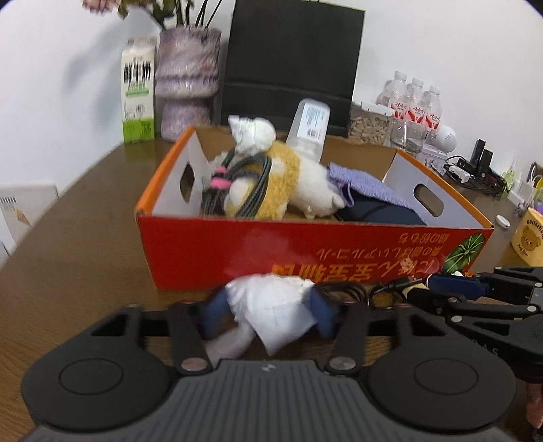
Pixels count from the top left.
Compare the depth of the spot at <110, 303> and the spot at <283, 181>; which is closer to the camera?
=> the spot at <110, 303>
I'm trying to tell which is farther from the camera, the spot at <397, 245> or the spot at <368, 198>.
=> the spot at <368, 198>
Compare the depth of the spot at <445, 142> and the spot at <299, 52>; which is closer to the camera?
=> the spot at <299, 52>
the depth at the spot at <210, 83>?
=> about 431mm
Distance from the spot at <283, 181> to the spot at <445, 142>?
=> about 605mm
